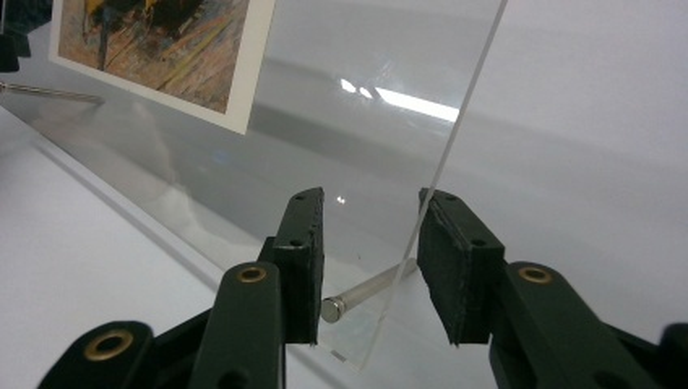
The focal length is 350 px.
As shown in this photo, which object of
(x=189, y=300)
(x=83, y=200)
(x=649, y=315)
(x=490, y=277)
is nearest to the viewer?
(x=490, y=277)

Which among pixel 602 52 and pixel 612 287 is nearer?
pixel 612 287

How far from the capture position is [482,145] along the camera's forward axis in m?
0.200

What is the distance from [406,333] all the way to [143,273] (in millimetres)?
144

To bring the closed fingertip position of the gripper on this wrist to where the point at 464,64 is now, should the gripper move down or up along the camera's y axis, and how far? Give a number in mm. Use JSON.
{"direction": "up", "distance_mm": 97}

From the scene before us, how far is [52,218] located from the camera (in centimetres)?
23.0

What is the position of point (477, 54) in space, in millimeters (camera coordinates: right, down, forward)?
(94, -98, 247)

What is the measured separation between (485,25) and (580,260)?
191 millimetres

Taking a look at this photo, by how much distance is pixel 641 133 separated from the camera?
0.603 feet

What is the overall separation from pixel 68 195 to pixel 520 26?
0.342 metres

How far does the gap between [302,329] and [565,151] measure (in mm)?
173

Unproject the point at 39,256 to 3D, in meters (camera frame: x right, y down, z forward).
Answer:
(-0.184, 0.038, 0.212)

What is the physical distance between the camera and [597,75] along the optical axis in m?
0.214

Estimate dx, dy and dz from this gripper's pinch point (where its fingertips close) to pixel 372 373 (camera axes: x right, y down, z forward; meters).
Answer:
(0.003, 0.067, 0.032)

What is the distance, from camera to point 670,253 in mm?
147

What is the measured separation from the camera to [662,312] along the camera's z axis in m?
0.136

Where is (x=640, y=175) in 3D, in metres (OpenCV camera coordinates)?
(0.144, -0.009, 0.170)

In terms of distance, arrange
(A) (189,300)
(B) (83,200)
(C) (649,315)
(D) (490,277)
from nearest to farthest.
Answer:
(D) (490,277) → (C) (649,315) → (A) (189,300) → (B) (83,200)

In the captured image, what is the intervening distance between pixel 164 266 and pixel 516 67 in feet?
0.817

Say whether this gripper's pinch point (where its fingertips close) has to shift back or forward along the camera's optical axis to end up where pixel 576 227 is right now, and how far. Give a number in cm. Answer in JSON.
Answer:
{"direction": "forward", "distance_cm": 4.9}

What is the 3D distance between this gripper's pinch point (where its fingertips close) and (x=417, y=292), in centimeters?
6.4

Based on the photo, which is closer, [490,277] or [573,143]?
[490,277]

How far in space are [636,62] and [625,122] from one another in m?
0.055

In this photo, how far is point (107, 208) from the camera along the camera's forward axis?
8.95 inches

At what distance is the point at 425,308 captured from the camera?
0.153 metres

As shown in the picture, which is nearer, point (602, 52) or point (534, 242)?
point (534, 242)

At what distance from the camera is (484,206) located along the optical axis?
0.177 meters
